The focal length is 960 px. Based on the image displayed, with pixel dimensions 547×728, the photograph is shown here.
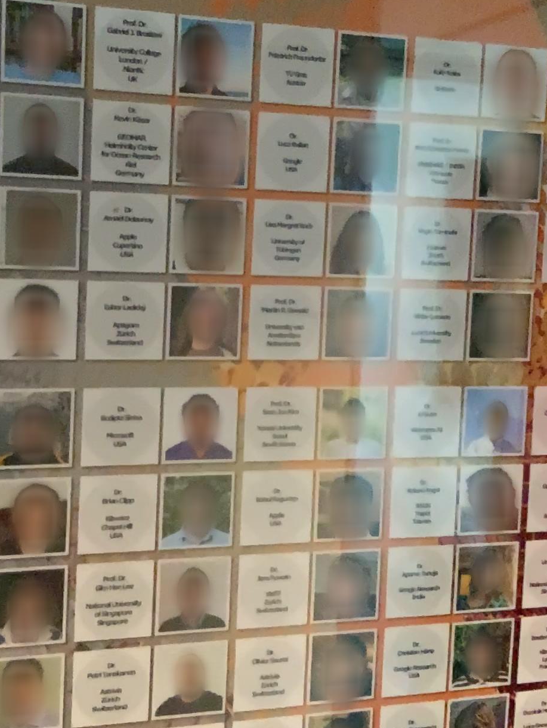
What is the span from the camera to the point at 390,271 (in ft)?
3.04

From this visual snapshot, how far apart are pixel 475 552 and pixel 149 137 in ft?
1.73

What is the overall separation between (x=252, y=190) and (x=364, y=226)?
12 centimetres

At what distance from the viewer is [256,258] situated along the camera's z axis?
34.8 inches

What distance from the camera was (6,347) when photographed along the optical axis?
82cm

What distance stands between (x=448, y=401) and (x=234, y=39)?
409 mm

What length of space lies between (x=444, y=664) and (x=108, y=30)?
0.70 m

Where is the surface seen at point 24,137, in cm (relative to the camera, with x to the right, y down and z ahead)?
(-21, -19, 80)

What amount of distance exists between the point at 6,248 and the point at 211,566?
35 centimetres

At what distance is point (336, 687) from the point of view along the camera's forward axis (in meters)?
0.98

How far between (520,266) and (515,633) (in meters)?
0.38

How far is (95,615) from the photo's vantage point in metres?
0.89

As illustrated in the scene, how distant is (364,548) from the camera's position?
96cm

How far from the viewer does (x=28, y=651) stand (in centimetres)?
87

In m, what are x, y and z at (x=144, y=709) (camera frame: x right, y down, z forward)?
(-0.12, 0.32, 0.92)

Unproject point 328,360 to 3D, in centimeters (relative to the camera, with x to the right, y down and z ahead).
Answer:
(5, 0, 92)

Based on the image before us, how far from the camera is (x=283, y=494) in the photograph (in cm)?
92

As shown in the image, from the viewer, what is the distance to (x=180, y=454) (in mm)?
889
